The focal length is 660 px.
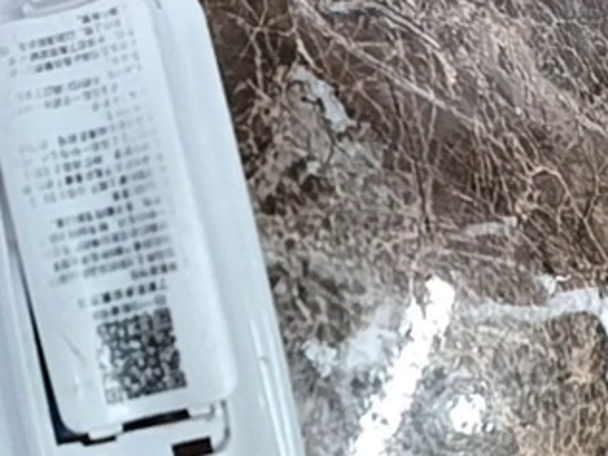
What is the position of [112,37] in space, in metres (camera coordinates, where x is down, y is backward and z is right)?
(-0.025, -0.081, -0.024)

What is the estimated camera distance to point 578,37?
15.7cm

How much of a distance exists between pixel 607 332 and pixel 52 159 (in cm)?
12.0

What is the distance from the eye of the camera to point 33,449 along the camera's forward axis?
0.250ft

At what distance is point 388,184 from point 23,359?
75mm

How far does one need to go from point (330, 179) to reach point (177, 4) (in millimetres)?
42

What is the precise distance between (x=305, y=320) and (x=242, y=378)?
0.098 ft

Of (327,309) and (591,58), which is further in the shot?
(591,58)

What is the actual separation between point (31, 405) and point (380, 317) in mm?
65

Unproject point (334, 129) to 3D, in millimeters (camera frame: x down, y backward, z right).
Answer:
(-19, -125, 6)

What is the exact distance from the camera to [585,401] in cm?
13.1

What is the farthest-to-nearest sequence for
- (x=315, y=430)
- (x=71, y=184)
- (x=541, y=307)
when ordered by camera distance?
(x=541, y=307) > (x=315, y=430) > (x=71, y=184)

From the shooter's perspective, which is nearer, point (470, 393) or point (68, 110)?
point (68, 110)

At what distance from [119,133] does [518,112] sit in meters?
0.10

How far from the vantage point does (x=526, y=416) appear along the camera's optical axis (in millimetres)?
125

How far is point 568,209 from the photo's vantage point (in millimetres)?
141

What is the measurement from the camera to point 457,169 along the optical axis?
5.22 inches

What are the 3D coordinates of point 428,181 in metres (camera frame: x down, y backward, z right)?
(-0.009, -0.129, 0.025)

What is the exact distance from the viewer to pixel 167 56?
86 millimetres

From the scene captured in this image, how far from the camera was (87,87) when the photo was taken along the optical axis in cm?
8.1

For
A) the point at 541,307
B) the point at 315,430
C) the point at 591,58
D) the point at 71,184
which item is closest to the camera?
the point at 71,184

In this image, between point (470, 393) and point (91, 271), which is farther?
point (470, 393)

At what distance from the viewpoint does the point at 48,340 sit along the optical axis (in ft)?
0.26
